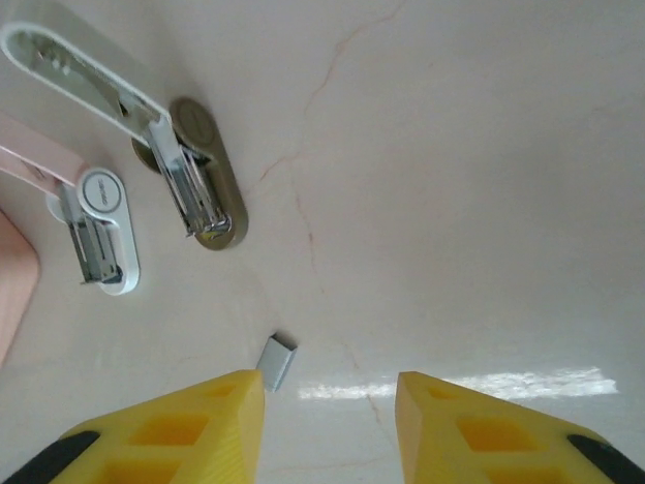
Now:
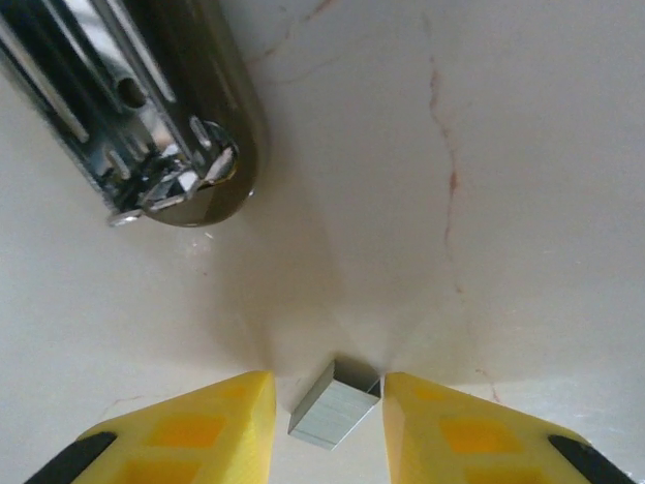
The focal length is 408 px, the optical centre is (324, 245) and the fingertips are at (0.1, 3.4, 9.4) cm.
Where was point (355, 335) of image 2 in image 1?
[284, 317]
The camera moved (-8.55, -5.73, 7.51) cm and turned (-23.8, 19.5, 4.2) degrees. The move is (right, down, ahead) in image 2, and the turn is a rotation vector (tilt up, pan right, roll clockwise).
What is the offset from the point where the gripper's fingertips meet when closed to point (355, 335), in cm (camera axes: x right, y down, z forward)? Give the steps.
In image 1: (284, 317)
Lens distortion: small
With the camera's turn undone = (284, 317) rotated by (23.8, -19.5, -4.2) degrees = (129, 151)
Disparity in x = 129 − 355 = -226 px
Pixels from centre = 129 − 324 = -195 px
Depth = (focal length × move right − pixels from centre × move ahead) ÷ disparity = (408 × (-8.55) − (-195) × 7.51) ÷ (-226) = (-3488.4 − (-1464.45)) ÷ (-226) = -2023.95 ÷ (-226) = 9.0 cm
Right of the camera = (x − centre x) × depth ÷ focal length = (355 − 324) × 9.0 ÷ 408 = 0.7 cm
Down from the camera = (y − centre y) × depth ÷ focal length = (335 − 245) × 9.0 ÷ 408 = 2.0 cm
Offset = (right, down, depth) − fingertips = (0.7, 2.0, 9.0) − (0.1, 3.4, 9.4) = (0.6, -1.4, -0.4) cm
Between the fingers? maybe
